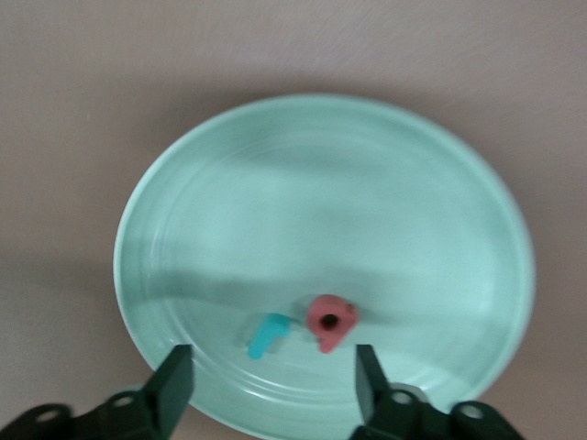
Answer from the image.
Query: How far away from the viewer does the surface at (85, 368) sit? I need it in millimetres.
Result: 235 mm
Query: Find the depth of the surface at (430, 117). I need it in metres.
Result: 0.158 m
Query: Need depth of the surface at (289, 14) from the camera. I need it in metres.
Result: 0.146 m
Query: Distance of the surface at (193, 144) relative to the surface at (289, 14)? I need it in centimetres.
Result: 6.7 cm
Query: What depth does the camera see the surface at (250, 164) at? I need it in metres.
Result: 0.164 m
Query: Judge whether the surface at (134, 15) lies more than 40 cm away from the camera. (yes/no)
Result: No
